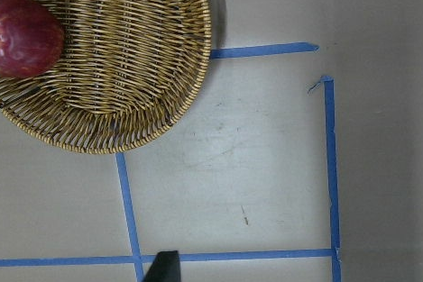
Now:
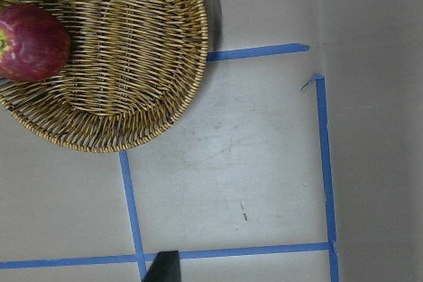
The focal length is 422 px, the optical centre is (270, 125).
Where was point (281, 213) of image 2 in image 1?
[284, 218]
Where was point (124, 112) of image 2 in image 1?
[120, 110]
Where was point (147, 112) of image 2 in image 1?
[145, 111]
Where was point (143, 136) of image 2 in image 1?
[141, 138]
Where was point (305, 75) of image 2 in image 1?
[313, 76]
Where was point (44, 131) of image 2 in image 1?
[36, 130]
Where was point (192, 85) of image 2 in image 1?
[193, 85]
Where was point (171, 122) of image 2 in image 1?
[171, 124]
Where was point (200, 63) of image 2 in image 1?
[202, 63]
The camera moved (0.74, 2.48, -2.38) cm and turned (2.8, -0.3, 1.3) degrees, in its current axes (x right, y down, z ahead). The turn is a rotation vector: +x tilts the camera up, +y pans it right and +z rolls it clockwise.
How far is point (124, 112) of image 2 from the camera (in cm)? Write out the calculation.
Same point in image 1: (120, 110)
Lens distortion: small
Corrected for the turn = (120, 110) rotated by (-2.8, 0.3, -1.3) degrees = (122, 134)
Parallax in y = 134 − 112 = 22 px
Pixels from centre = 134 − 125 = 9 px
Depth = (focal length × move down − pixels from centre × move ahead) / parallax = (422 × 2.48 − 9 × (-2.38)) / 22 = (1046.56 − (-21.42)) / 22 = 1067.98 / 22 = 48.5 cm
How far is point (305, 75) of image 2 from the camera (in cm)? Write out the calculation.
Same point in image 1: (313, 76)
Lens distortion: small
Corrected for the turn = (313, 76) rotated by (-2.8, 0.3, -1.3) degrees = (314, 96)
Parallax in y = 96 − 75 = 21 px
Pixels from centre = 96 − 125 = -29 px
Depth = (focal length × move down − pixels from centre × move ahead) / parallax = (422 × 2.48 − (-29) × (-2.38)) / 21 = (1046.56 − 69.02) / 21 = 977.54 / 21 = 46.5 cm
